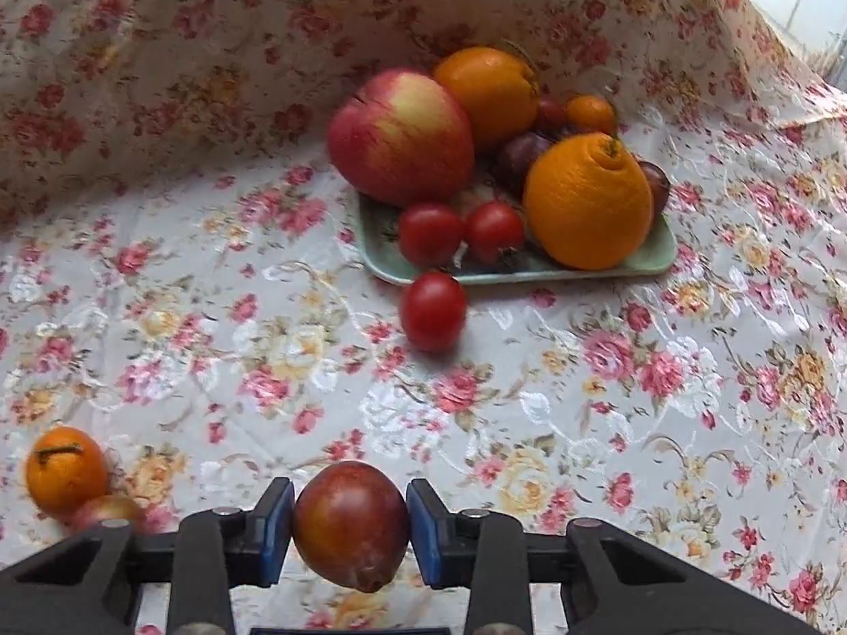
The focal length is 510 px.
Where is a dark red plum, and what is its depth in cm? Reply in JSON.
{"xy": [350, 518], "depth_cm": 11.6}
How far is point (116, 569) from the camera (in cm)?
7.2
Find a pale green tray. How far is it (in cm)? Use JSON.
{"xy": [515, 262], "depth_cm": 24.0}
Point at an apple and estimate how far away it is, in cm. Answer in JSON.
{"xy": [402, 135], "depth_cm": 21.7}
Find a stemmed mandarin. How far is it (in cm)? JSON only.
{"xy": [64, 471], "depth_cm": 19.0}
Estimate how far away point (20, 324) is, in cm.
26.3
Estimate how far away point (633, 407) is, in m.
0.21
